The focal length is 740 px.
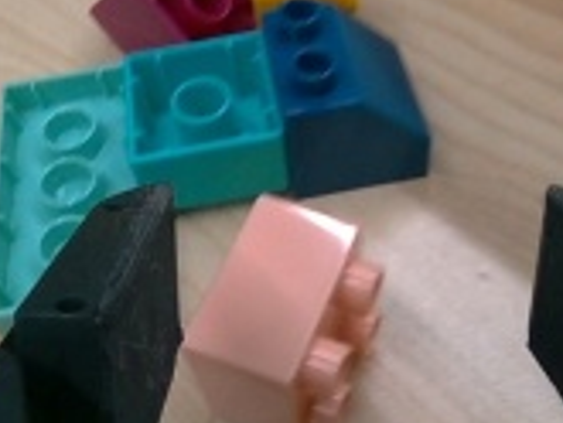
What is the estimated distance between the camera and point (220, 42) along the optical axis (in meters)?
0.166

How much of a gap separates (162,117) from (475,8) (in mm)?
92

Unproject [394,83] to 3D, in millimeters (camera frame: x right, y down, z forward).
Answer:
(25, -28, 161)

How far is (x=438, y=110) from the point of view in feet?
0.591

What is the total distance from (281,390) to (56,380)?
4.8 cm

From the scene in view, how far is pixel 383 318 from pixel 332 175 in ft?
0.110

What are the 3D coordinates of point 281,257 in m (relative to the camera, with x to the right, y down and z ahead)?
(0.000, 0.008, 0.122)

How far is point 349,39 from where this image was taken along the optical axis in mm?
157

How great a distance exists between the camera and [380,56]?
16.4 centimetres

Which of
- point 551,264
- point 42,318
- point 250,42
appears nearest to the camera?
point 42,318

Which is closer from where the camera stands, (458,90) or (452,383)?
(452,383)

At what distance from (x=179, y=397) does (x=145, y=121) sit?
0.198 ft

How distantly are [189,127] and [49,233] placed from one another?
0.037 meters

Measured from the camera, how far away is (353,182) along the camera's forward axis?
0.166 meters

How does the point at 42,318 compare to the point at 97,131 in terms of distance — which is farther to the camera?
the point at 97,131

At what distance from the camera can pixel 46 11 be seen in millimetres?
216

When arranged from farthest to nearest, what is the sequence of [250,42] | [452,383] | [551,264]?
[250,42] → [452,383] → [551,264]

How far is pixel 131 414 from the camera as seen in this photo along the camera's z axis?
0.079m

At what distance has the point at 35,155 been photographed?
174 millimetres

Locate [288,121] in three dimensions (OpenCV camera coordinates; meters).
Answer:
(0.001, -0.018, 0.146)

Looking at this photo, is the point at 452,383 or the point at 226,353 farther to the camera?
the point at 452,383

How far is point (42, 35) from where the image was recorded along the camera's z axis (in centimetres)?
21.0

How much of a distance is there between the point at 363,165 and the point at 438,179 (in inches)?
0.77
